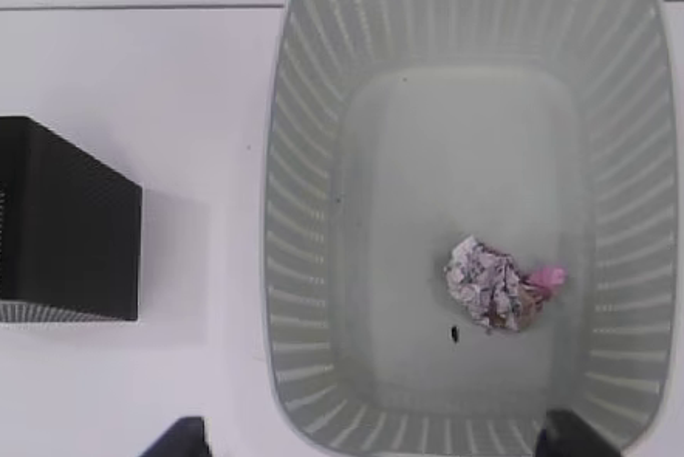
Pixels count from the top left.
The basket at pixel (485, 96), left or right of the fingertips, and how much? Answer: 65 millimeters right
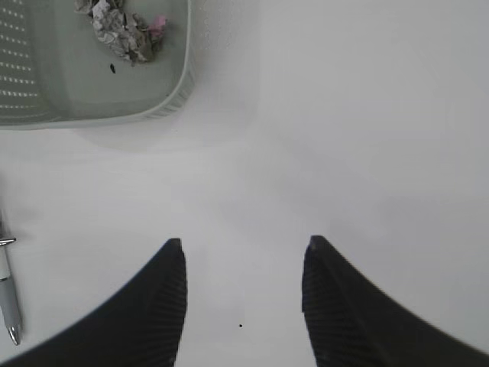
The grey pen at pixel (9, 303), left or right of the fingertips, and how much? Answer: 186 millimeters left
